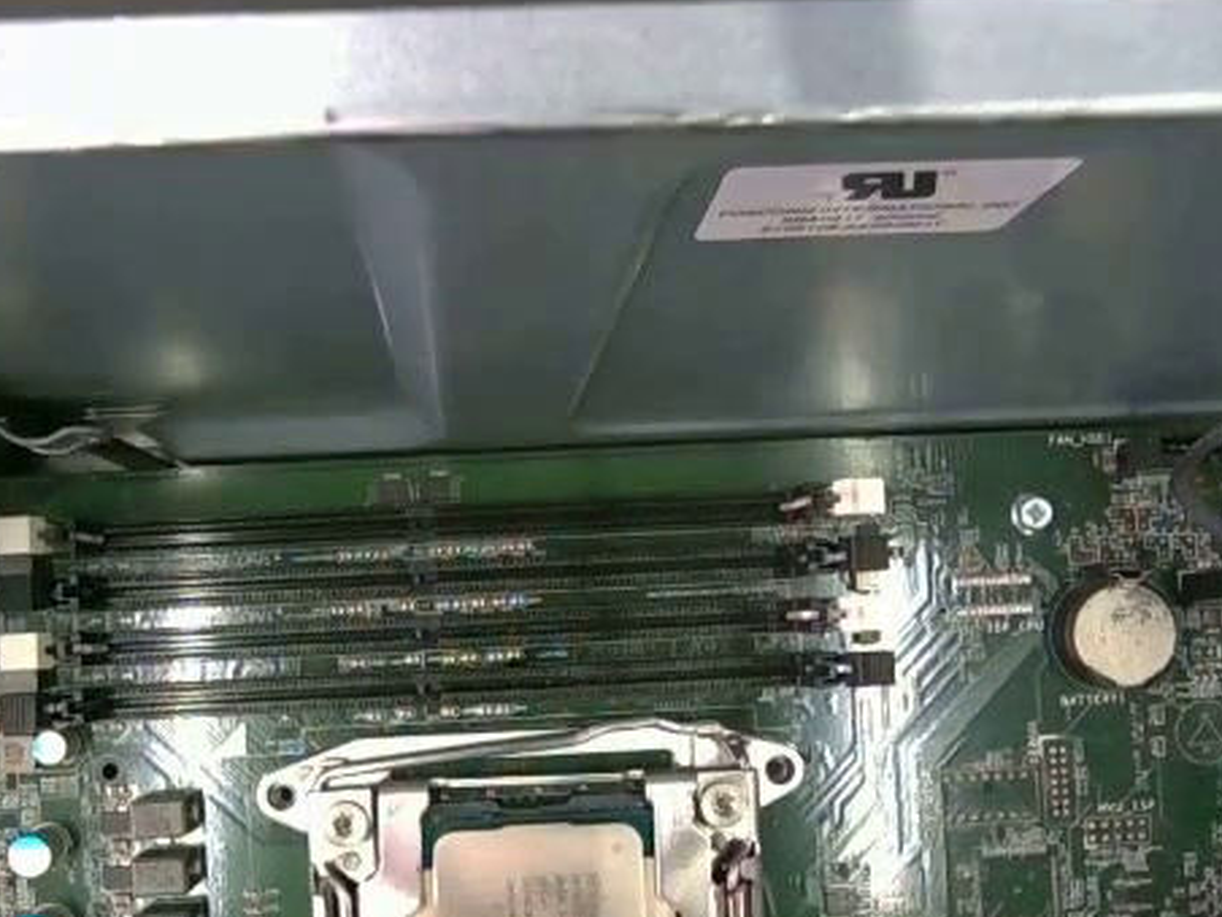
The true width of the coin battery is 2.4 cm.
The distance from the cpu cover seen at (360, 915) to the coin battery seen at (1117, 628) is 15.2 cm.
